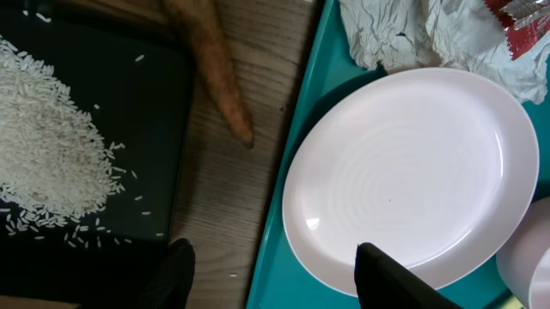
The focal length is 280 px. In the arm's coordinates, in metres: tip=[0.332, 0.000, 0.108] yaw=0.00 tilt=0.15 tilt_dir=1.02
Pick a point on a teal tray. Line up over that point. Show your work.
Teal tray: pixel (285, 287)
Spot straight below the gripper: (263, 149)
Gap right in the picture ≈ 0.020 m
Gap up in the picture ≈ -0.131 m
Picture right, in the arm's axes = (cos(yaw), sin(yaw)) = (cos(0.00), sin(0.00)) = (1.000, 0.000)
Picture up, in the arm's axes = (-sin(yaw), cos(yaw)) = (0.000, 1.000)
Move = gap right × picture right + gap up × picture up = 0.020 × (1.000, 0.000) + (-0.131) × (0.000, 1.000) = (0.020, -0.131) m
Goal = tip + move = (0.332, 0.000) + (0.020, -0.131) = (0.352, -0.131) m
Length of the move = √(0.020² + (-0.131)²) = 0.133 m
Already lined up (within 0.02 m)? 0.133 ≥ 0.02, so no
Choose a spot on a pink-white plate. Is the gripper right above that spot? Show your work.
Pink-white plate: pixel (411, 178)
Spot straight below the gripper: (263, 149)
Gap right in the picture ≈ 0.114 m
Gap up in the picture ≈ -0.023 m
Picture right, in the arm's axes = (cos(yaw), sin(yaw)) = (cos(0.00), sin(0.00)) = (1.000, 0.000)
Picture up, in the arm's axes = (-sin(yaw), cos(yaw)) = (0.000, 1.000)
Move = gap right × picture right + gap up × picture up = 0.114 × (1.000, 0.000) + (-0.023) × (0.000, 1.000) = (0.114, -0.023) m
Goal = tip + move = (0.332, 0.000) + (0.114, -0.023) = (0.446, -0.023) m
Length of the move = √(0.114² + (-0.023)²) = 0.116 m
Lined up (within 0.02 m)? 0.116 ≥ 0.02, so no
